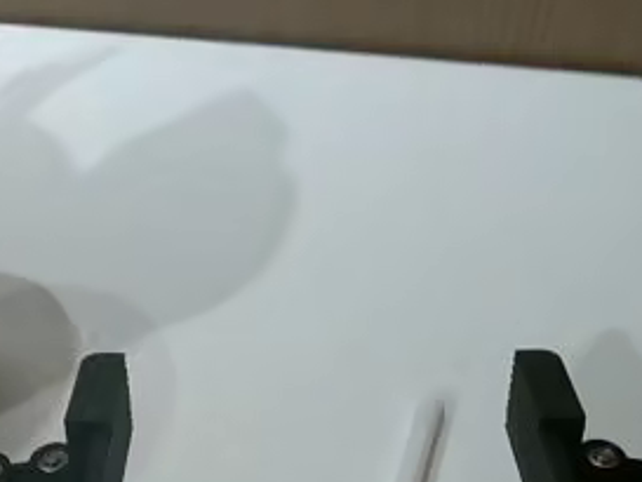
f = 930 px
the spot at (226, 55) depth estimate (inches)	17.5
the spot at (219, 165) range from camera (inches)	15.3
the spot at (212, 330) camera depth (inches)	12.8
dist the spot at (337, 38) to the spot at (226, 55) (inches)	2.1
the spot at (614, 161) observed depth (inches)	14.8
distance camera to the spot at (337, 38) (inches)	17.4
